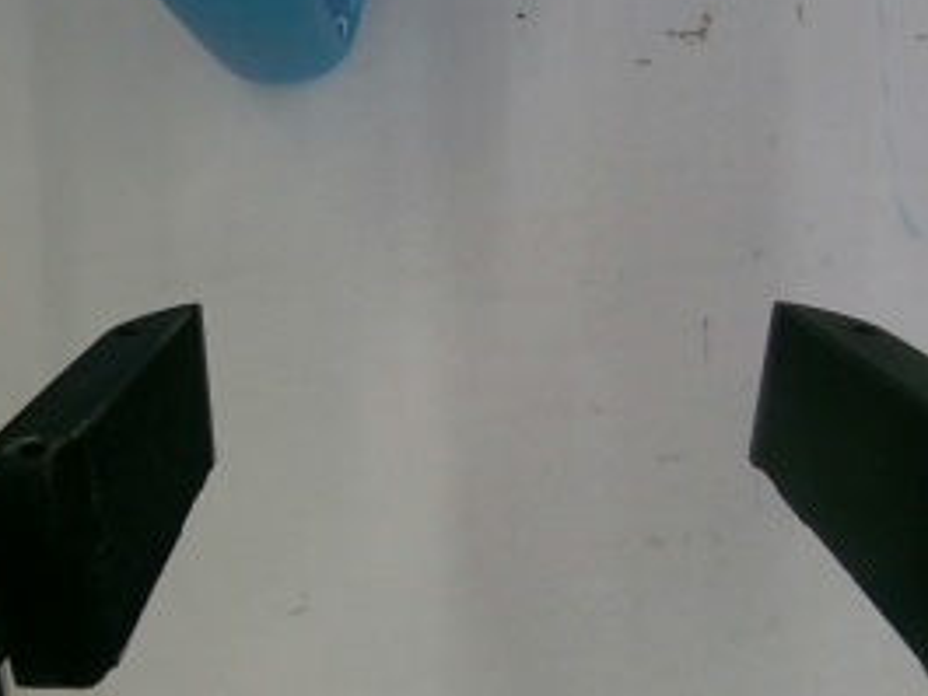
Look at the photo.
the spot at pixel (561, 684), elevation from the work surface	0 mm
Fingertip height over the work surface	127 mm
